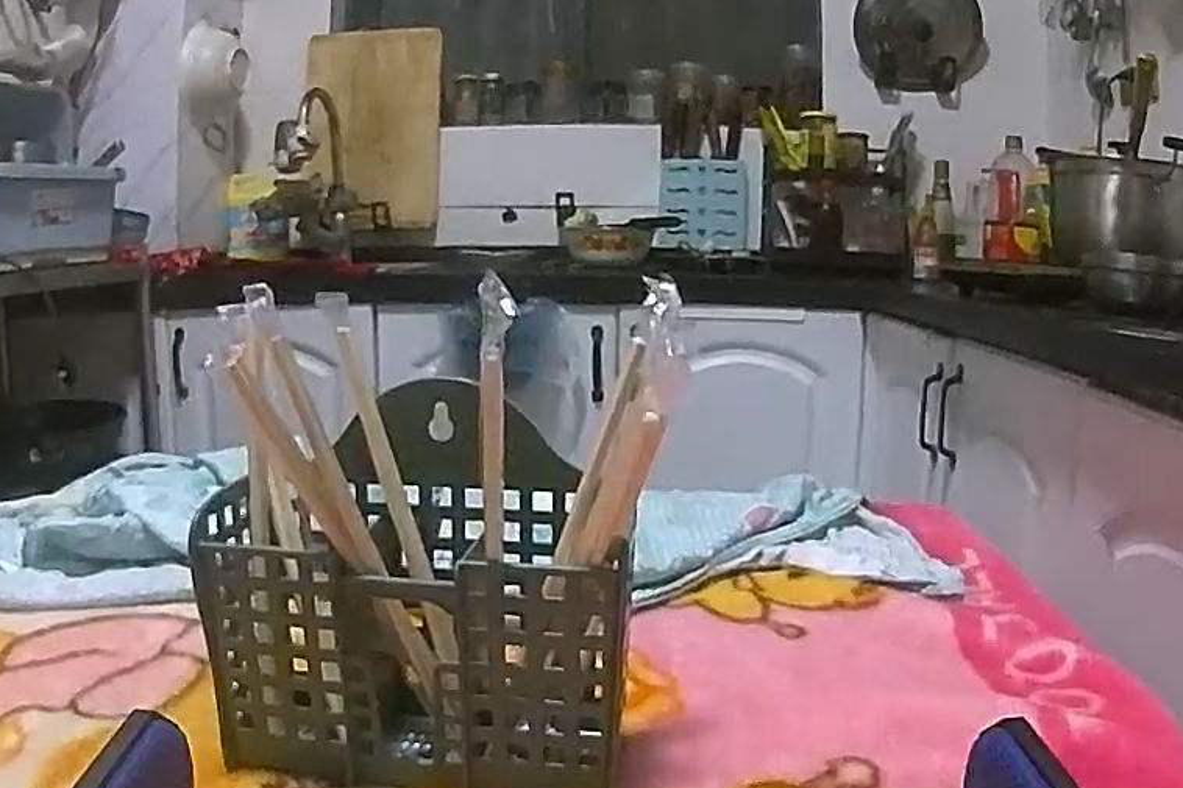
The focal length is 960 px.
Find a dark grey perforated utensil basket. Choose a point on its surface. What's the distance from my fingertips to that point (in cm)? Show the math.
Where the fingertips would meet: pixel (586, 726), depth ≈ 12.9 cm
Dark grey perforated utensil basket: pixel (314, 702), depth ≈ 37.4 cm
Forward = object depth − fingertip depth = 37.4 − 12.9 = 24.5 cm
Right of the fingertips ≈ -10.9 cm
Down from the fingertips ≈ 6.2 cm
Total distance = √(forward² + right² + down²) = √(24.5² + (-10.9)² + 6.2²) = 27.5 cm
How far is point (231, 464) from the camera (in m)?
0.729
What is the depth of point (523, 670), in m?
0.357
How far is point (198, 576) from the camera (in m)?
0.366
